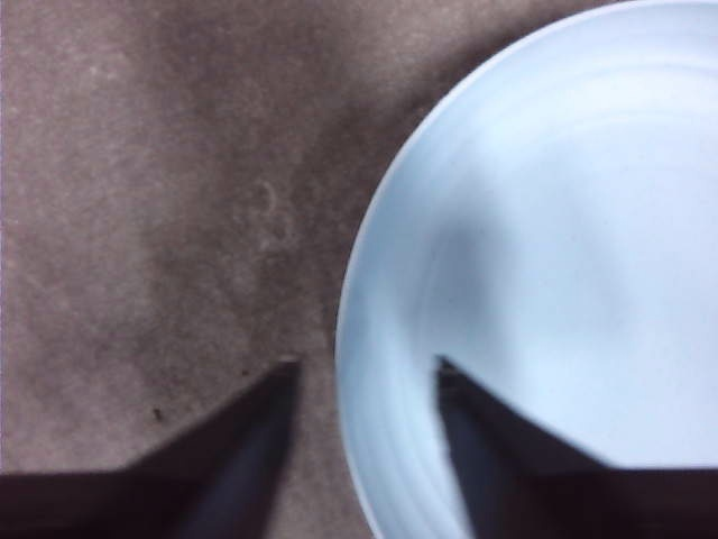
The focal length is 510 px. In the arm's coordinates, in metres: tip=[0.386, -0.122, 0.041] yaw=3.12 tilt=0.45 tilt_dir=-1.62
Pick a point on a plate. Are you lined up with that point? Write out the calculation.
Plate: pixel (536, 244)
Going straight down, the gripper lands at: (366, 367)
Gap right in the image ≈ 0.054 m
Gap up in the image ≈ 0.037 m
Image right, in the arm's axes = (cos(yaw), sin(yaw)) = (cos(3.12), sin(3.12)) = (-1.000, 0.022)
Image up, in the arm's axes = (-sin(yaw), cos(yaw)) = (-0.022, -1.000)
Move = gap right × image right + gap up × image up = 0.054 × (-1.000, 0.022) + 0.037 × (-0.022, -1.000) = (-0.055, -0.036) m
Goal = tip + move = (0.386, -0.122) + (-0.055, -0.036) = (0.331, -0.158) m
Length of the move = √((-0.055)² + (-0.036)²) = 0.066 m
Lined up (within 0.02 m)? 0.066 ≥ 0.02, so no
